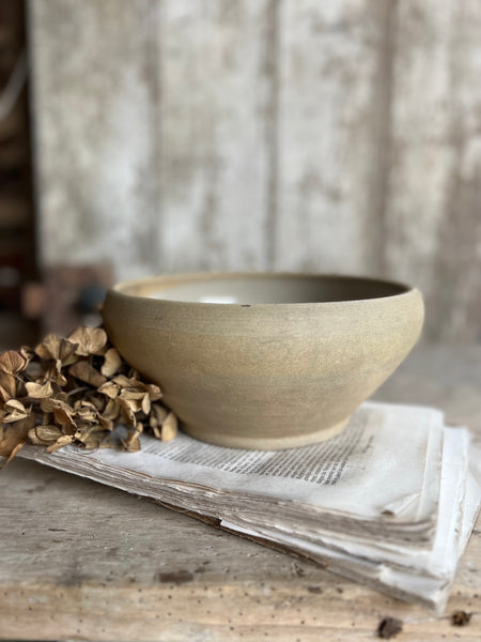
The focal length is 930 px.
What's the depth of the dried flower petal at pixel <56, 348> in this frame, in mm? No need to be exact. 657 millimeters
Report the longest visible dimension of the bowl foot at pixel <266, 441>. (Unit: mm) No need to be exact. 112 millimeters
What is the longest measurement of the beige ceramic bowl at pixel <264, 350>, in mm? No need to be exact. 199 millimeters
